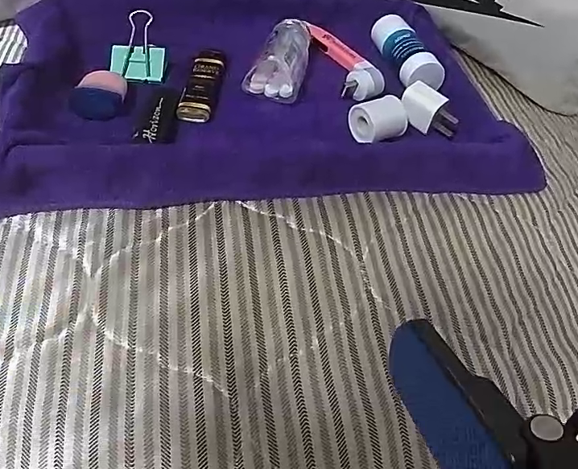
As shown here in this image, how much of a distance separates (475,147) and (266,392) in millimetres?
199

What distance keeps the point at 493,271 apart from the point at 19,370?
27.5 centimetres

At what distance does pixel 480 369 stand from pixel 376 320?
0.066m

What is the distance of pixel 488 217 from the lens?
0.321 m

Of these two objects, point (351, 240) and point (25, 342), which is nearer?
point (25, 342)

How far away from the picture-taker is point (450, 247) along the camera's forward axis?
30.1cm

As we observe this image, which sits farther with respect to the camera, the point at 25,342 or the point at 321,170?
the point at 321,170

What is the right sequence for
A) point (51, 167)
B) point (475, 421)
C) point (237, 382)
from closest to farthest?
1. point (475, 421)
2. point (237, 382)
3. point (51, 167)

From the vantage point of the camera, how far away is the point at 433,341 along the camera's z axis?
107 millimetres

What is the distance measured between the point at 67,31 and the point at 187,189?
0.189m

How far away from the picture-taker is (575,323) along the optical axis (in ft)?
0.915

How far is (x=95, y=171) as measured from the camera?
25.8 centimetres

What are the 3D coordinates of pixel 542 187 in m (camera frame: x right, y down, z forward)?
(0.197, -0.030, 0.344)

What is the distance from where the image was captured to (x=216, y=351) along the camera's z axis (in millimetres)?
237

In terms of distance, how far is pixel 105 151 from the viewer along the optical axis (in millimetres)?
252

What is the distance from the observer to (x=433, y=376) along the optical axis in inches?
3.92

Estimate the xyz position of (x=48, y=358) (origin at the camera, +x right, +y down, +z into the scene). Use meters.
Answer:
(-0.115, 0.064, 0.217)

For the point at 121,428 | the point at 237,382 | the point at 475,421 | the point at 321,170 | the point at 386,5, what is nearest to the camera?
the point at 475,421

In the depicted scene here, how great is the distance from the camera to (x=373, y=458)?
0.707ft

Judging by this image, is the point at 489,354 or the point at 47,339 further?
the point at 489,354

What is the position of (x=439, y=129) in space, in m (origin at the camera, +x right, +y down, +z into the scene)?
(0.115, -0.074, 0.352)

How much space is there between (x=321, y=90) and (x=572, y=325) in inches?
9.78

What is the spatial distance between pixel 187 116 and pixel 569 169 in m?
0.315
